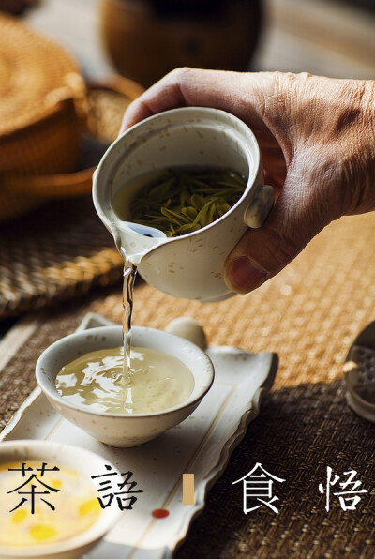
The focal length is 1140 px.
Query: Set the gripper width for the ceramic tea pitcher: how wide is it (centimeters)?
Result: 8.9
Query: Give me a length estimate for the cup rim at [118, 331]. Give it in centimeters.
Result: 8.4
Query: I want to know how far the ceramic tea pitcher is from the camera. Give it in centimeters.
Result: 59.2
